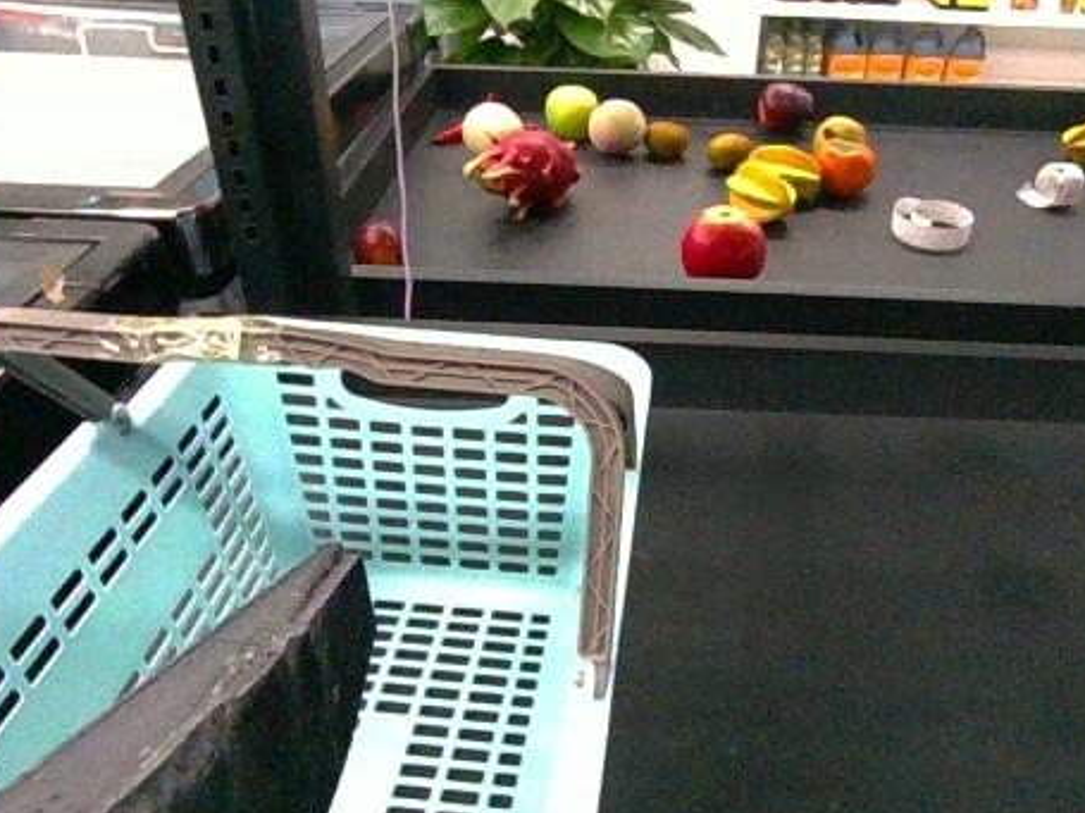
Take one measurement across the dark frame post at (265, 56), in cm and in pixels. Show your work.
True span ~ 9.9 cm
Opposite edges: (194, 67), (319, 49)
Apparent span = sqrt((319 - 194)**2 + (67 - 49)**2) = 126 px
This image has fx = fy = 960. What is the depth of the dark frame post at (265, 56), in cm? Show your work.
Depth = focal length * true span / apparent span = 960 * 9.9 / 126 = 75.4 cm
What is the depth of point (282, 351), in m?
0.363
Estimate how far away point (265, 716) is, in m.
0.078
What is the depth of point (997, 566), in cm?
73.1
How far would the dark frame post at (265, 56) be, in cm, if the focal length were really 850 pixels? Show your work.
Depth = focal length * true span / apparent span = 850 * 9.9 / 126 = 66.8 cm
